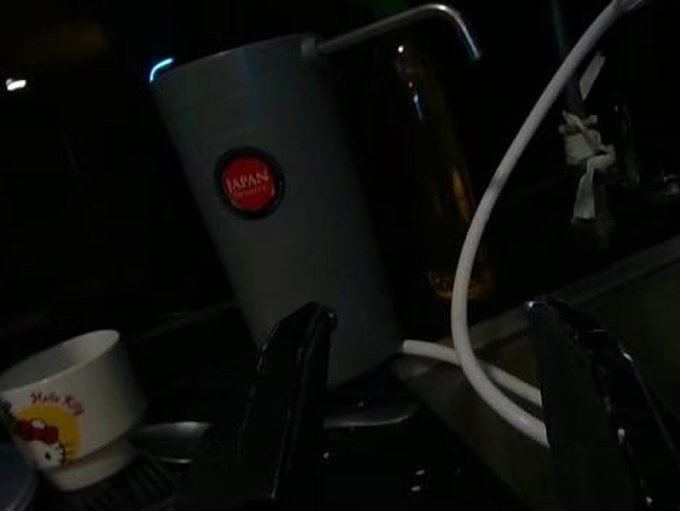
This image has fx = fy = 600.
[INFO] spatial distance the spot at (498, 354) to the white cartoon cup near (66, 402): 11.9 inches
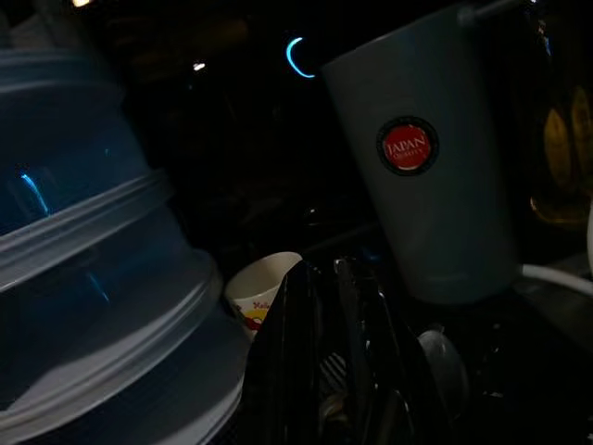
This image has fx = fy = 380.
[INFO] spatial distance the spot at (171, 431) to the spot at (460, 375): 9.0 inches
